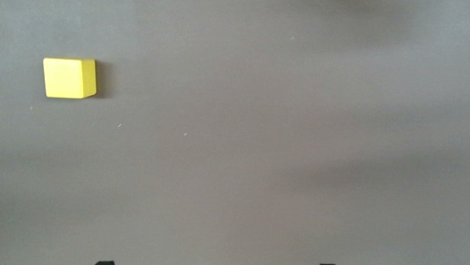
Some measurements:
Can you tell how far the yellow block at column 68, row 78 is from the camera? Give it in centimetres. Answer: about 45.2 cm
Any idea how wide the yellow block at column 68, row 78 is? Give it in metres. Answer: about 0.066 m
